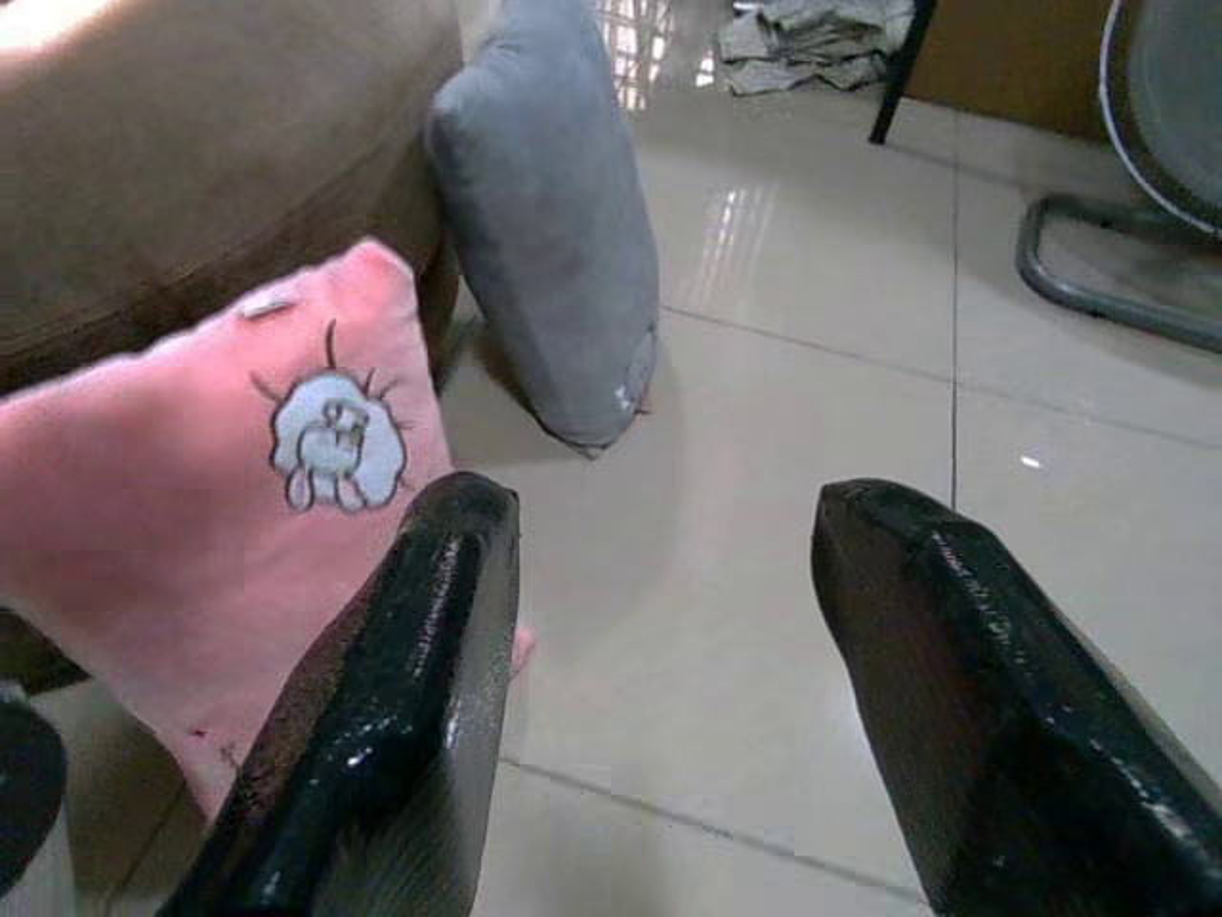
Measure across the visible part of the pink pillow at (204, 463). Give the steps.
Physical size ≈ 24.0 cm
Opposite edges: (74, 655), (351, 248)
Apparent size = √((351 − 74)² + (655 − 248)²) = 492 px
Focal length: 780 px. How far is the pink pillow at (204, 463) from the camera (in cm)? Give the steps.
Depth = focal length × physical size ÷ apparent size = 780 × 24.0 ÷ 492 = 38.0 cm
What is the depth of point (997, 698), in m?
0.060
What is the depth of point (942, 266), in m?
0.987
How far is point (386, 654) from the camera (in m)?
0.061
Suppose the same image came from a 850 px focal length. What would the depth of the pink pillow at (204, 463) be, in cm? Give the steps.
Depth = focal length × physical size ÷ apparent size = 850 × 24.0 ÷ 492 = 41.5 cm
